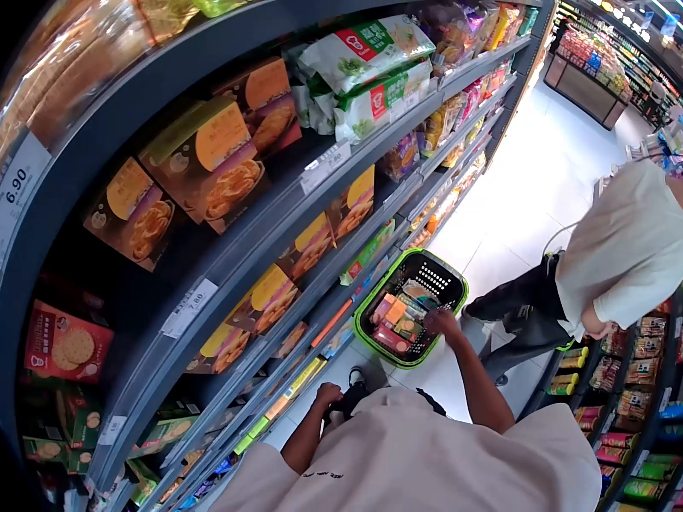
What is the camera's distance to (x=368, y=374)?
143.1 centimetres

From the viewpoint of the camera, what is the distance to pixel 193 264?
349 mm

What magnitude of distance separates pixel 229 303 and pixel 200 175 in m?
0.171

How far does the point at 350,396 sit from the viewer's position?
128.6 cm

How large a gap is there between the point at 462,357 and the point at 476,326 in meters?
1.144

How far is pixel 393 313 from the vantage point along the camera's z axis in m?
1.364

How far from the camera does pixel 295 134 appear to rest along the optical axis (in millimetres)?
406

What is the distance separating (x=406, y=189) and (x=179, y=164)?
61.5cm

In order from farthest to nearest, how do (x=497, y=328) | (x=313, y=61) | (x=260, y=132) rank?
(x=497, y=328), (x=260, y=132), (x=313, y=61)

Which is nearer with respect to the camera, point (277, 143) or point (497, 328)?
point (277, 143)

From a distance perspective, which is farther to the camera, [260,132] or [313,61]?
[260,132]

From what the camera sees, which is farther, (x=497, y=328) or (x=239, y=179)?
(x=497, y=328)

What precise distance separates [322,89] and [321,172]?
0.455 feet

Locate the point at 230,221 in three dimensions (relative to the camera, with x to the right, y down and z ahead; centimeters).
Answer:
(-15.9, -4.9, 35.0)

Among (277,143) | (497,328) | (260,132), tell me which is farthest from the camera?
(497,328)

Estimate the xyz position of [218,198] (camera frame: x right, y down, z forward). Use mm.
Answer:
(-161, -74, 311)

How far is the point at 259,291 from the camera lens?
1.459ft

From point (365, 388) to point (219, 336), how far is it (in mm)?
1178

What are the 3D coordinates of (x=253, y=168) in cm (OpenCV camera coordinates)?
(-11.9, -11.7, 32.6)

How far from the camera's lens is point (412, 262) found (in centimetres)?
129.6

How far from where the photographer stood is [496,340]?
141.6cm

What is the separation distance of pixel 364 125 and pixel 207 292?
332 millimetres

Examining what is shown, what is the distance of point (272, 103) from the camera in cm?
32.9
